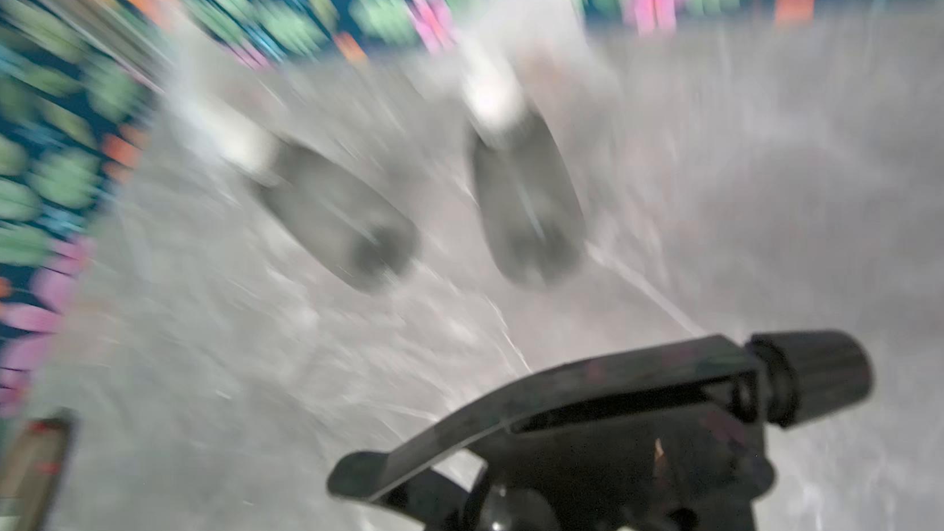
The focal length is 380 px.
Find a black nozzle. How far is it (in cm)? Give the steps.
Pixel: (819, 363)
Opposite edges: (768, 382), (865, 352)
Apparent size = √((865 - 768)² + (382 - 352)²) = 102 px
True size ≈ 2.4 cm
Depth = focal length × true size / apparent size = 380 × 2.4 / 102 = 8.9 cm
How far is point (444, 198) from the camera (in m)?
0.39
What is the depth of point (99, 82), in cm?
54.4
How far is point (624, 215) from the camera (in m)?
0.34
